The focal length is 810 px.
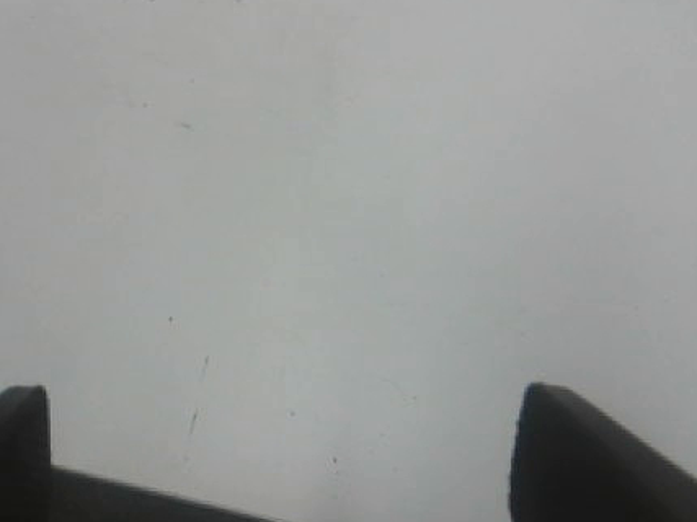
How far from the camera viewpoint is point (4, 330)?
1.128ft

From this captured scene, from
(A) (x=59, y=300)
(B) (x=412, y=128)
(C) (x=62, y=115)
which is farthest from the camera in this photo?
(B) (x=412, y=128)

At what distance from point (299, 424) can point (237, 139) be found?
0.14m

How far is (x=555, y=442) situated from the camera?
0.357ft

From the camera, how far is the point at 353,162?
40.1 centimetres

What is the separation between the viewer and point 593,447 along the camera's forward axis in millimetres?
101

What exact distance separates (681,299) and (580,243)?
0.173 ft

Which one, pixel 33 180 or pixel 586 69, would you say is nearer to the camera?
pixel 33 180

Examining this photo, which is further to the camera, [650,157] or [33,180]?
[650,157]

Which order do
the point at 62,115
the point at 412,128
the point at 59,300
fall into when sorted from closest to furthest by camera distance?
the point at 59,300 → the point at 62,115 → the point at 412,128

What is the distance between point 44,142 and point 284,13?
14.2cm

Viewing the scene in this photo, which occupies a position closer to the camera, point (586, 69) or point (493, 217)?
point (493, 217)

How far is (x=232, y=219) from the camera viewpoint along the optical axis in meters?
0.38

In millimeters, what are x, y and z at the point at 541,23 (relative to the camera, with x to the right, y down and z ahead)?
(104, -130, 452)

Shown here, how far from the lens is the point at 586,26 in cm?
45.7

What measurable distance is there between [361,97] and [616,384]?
0.18 meters

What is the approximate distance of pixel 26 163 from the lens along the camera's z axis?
1.218 feet

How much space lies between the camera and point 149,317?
1.169 feet

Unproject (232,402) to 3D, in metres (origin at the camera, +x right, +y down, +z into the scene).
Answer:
(-0.050, 0.061, 0.349)

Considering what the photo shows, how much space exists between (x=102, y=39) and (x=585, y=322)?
27.2 cm

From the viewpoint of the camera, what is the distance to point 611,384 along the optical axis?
1.256 feet

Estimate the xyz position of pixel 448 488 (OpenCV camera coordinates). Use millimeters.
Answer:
(41, 96, 353)
